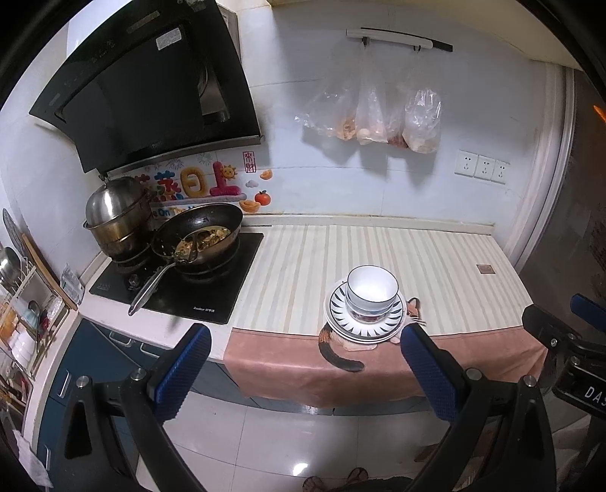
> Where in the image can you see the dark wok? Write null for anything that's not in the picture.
(x=199, y=235)
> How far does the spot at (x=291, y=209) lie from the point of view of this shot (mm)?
850 mm from the camera.
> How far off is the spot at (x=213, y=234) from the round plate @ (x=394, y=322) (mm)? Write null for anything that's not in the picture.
It comes to 600 mm.
